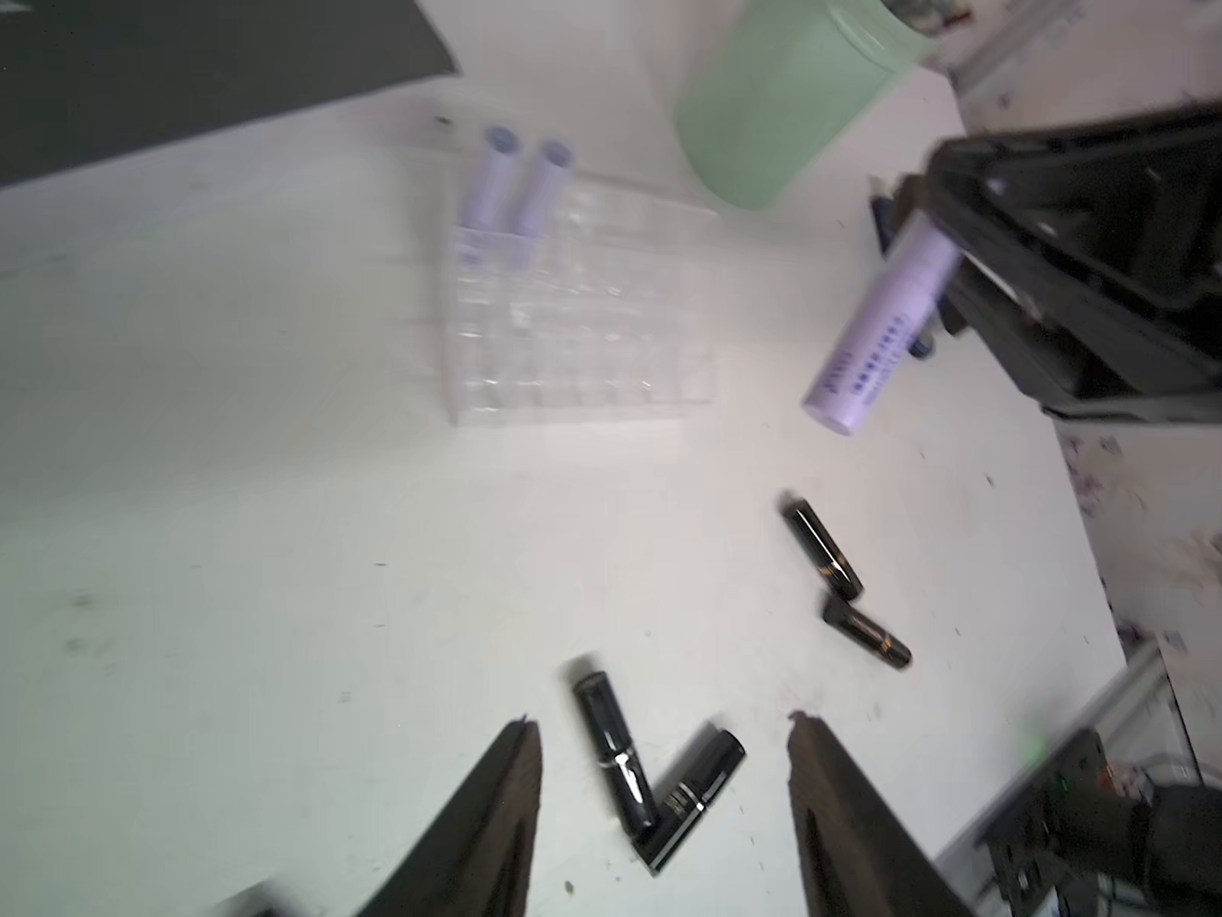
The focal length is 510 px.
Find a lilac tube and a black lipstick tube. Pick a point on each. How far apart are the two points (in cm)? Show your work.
Lilac tube: at (900, 303), depth ≈ 14.0 cm
Black lipstick tube: at (619, 762), depth ≈ 26.5 cm
Gap across the image ≈ 20.7 cm
Depth gap = 26.5 − 14.0 = 12.5 cm
Distance = √(gap across the image² + depth gap²) = √(20.7² + 12.5²) = 24.2 cm
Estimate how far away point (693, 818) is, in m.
0.277
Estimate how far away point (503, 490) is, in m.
0.280
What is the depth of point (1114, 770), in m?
0.529
